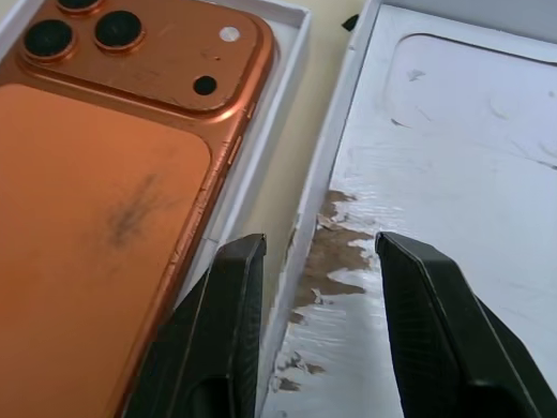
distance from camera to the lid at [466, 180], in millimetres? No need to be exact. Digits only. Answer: 130
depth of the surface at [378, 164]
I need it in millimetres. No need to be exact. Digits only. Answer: 132
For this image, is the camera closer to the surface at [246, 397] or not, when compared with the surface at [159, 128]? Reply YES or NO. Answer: YES.
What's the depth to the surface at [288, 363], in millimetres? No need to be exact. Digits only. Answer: 106
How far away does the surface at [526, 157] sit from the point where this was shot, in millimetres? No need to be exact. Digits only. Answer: 133
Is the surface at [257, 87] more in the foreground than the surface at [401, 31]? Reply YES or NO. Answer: YES.
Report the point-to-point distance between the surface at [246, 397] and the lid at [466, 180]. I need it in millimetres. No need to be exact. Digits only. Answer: 99
